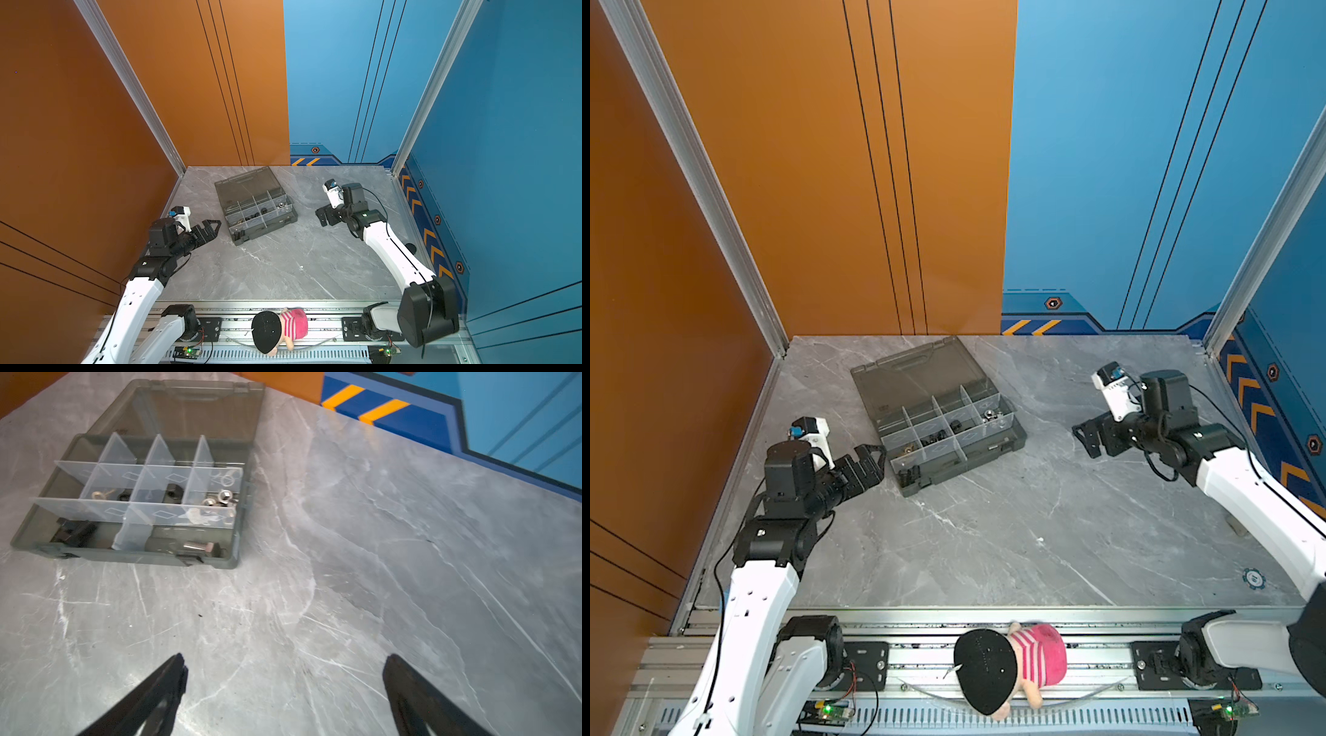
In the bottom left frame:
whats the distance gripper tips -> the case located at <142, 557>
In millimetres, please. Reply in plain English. Straight-line range from the fingertips to the case located at <142, 557>: 263 mm.
